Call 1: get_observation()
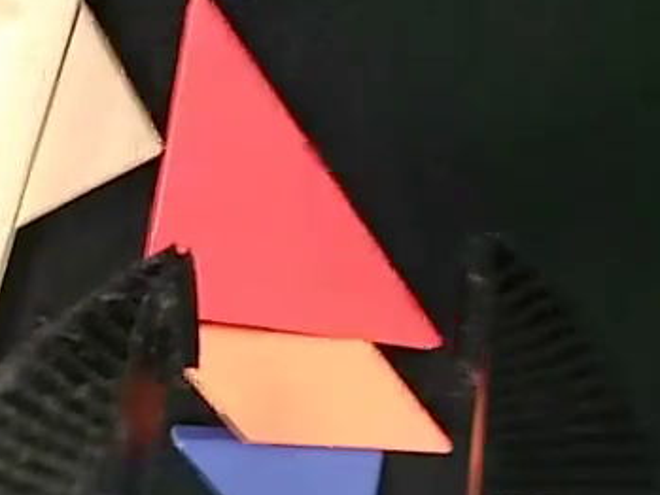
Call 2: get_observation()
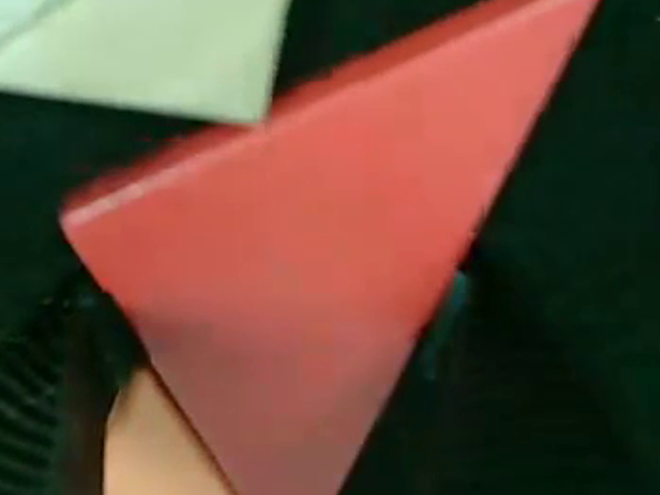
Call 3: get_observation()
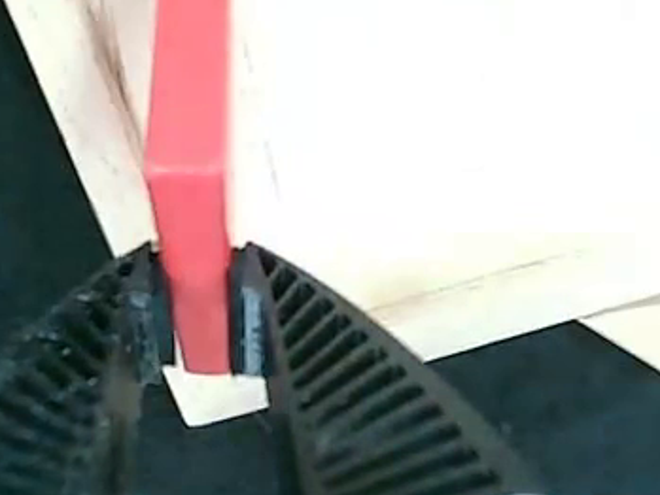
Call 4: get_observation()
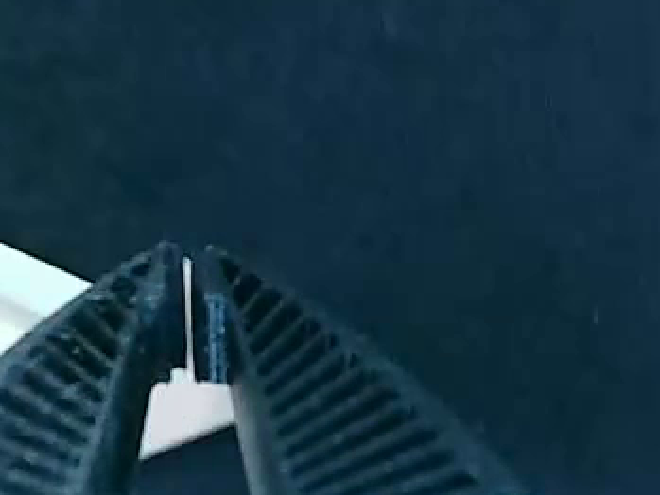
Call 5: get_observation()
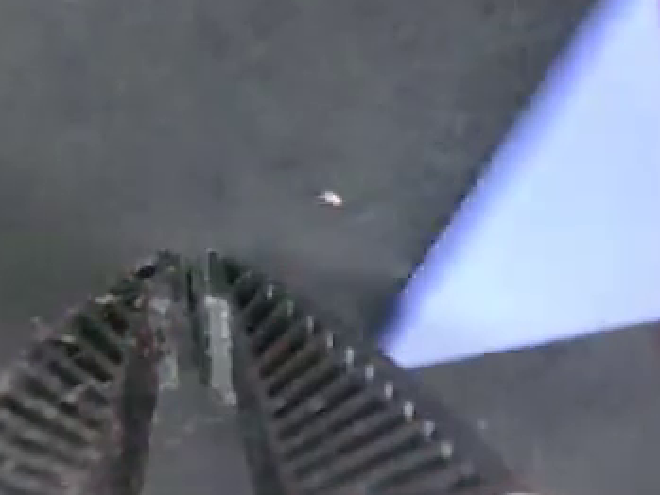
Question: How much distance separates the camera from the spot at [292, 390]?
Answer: 10.2 cm.

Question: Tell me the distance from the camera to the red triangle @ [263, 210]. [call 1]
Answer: Looks like 18.9 cm.

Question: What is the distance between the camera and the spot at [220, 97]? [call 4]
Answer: Maybe 20.2 cm.

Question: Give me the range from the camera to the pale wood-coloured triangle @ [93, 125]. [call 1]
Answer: 17.8 cm.

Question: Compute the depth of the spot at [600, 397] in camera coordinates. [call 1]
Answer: 10.1 cm or so.

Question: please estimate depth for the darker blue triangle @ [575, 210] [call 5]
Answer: It's about 11.6 cm away.

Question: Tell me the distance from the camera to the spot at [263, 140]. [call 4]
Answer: Somewhere near 20.4 cm.

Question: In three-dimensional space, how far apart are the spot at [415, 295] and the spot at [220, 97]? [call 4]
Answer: That's roughly 6.7 cm.

